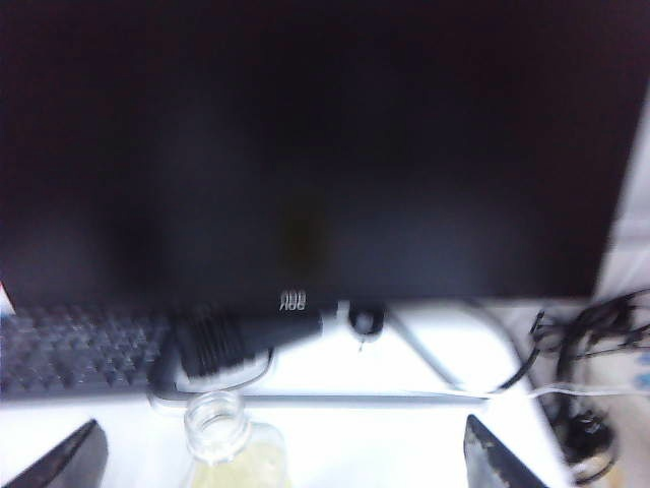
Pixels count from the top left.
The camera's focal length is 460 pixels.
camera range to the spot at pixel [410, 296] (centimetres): 42.2
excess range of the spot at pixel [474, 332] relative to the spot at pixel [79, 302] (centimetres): 6.9
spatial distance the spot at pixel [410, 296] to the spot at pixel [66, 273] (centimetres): 31.7
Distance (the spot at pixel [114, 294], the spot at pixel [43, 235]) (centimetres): 8.0
